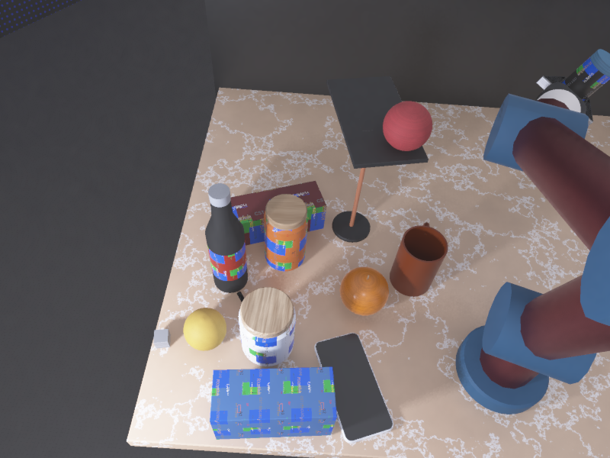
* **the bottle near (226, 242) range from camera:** 71.4 cm
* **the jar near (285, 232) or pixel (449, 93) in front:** the jar near (285, 232)
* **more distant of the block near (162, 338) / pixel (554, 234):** pixel (554, 234)
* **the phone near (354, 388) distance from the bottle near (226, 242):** 29.8 cm
